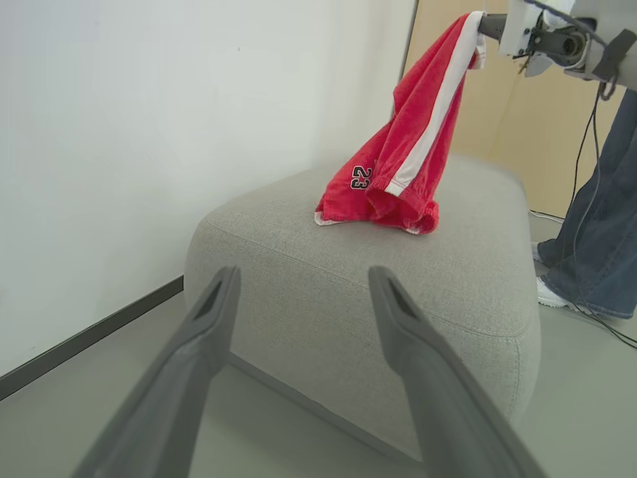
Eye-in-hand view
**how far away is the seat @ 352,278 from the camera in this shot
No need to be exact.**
437 mm.

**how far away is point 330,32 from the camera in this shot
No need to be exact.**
1035 mm.

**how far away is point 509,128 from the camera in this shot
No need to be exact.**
1657 mm.

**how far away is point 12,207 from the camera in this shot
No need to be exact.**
471 mm.

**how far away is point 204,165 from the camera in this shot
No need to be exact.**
792 mm.

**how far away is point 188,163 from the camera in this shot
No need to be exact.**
743 mm.

